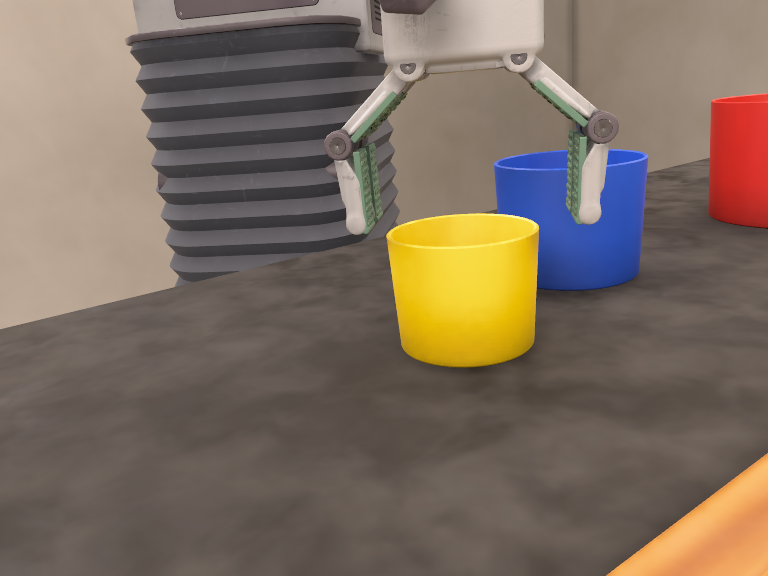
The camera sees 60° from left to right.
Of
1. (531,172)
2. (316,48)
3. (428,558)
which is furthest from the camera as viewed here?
(316,48)

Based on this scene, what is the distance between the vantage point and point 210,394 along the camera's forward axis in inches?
15.31

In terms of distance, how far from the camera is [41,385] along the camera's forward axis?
1.387 feet

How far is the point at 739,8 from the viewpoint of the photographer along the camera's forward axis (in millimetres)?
2246

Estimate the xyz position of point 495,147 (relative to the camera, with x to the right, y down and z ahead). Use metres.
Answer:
(0.450, -0.567, 2.666)

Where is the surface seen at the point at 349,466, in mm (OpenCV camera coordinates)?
(-16, 82, 303)

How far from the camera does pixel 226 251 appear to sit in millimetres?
919

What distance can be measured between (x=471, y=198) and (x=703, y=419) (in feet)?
7.783

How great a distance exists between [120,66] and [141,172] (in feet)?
0.941

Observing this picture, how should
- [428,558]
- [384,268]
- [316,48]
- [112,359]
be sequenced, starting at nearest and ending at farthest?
1. [428,558]
2. [112,359]
3. [384,268]
4. [316,48]

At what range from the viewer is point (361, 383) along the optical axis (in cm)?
38.6

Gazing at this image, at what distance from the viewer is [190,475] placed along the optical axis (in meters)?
0.307

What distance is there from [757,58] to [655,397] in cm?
235.7

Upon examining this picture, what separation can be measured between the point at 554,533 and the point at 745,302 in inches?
11.62

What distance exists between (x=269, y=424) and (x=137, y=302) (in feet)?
0.948

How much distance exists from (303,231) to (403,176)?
1575 millimetres

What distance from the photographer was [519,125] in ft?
8.928

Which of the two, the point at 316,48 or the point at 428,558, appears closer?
the point at 428,558

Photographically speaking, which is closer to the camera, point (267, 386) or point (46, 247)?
point (267, 386)

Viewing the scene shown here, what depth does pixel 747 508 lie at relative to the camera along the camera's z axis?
8.84 inches

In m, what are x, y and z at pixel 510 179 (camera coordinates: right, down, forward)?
(0.098, -0.084, 0.513)

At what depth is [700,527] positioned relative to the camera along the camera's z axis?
0.217m

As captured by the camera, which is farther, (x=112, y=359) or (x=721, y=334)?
(x=112, y=359)
